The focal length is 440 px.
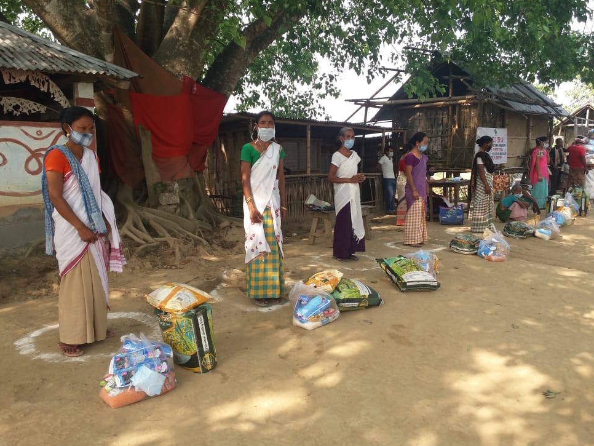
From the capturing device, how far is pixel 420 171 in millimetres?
6544

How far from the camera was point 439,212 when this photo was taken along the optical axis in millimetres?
9116

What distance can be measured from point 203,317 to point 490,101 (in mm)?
11931

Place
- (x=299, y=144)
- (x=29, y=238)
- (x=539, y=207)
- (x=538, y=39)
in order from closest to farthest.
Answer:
(x=29, y=238)
(x=538, y=39)
(x=539, y=207)
(x=299, y=144)

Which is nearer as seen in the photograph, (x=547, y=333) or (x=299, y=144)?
(x=547, y=333)

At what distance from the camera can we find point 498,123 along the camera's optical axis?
13509 mm

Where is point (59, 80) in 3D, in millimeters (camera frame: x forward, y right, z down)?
(5768, -3146, -1893)

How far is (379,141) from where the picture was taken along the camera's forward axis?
13.2 metres

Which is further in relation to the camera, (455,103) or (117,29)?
(455,103)

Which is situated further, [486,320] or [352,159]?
[352,159]

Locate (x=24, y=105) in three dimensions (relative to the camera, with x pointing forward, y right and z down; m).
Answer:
(5.36, -3.37, -1.45)

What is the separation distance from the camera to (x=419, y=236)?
22.2 feet

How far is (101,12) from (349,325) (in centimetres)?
504

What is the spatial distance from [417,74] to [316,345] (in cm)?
718

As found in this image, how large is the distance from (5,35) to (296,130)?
753cm

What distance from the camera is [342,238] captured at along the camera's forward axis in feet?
18.7

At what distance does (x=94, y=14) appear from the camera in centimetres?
618

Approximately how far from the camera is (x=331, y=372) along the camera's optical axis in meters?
2.94

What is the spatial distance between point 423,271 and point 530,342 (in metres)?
1.37

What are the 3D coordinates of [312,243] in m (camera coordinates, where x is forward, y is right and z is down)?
(7.17, 0.24, 0.33)

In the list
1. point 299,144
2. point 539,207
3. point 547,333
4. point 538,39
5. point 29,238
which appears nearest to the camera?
point 547,333

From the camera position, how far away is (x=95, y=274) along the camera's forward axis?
3.13m

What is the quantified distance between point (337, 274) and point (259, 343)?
3.41ft
